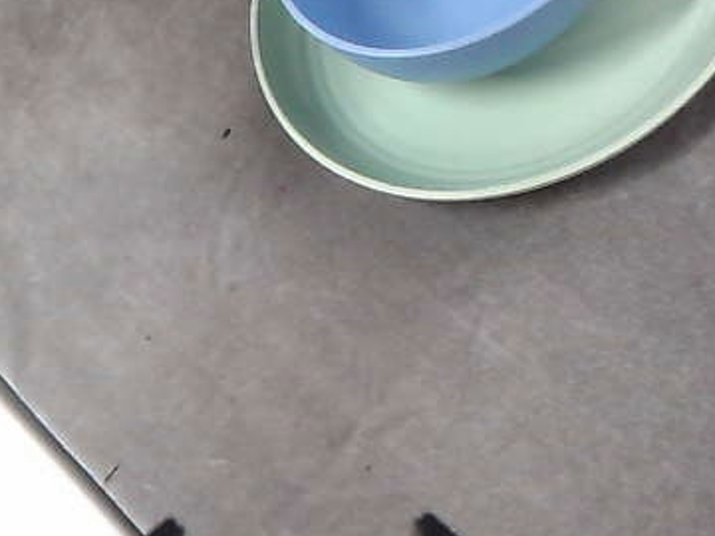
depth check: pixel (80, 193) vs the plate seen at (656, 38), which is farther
The more distant is pixel (80, 193).
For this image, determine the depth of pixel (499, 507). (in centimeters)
It's 31 cm away.
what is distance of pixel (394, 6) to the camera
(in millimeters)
377 mm.
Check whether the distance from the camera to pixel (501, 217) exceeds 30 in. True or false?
false
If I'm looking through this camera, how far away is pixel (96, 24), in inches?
I'd say 18 in.
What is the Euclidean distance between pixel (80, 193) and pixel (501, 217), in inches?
About 8 in.
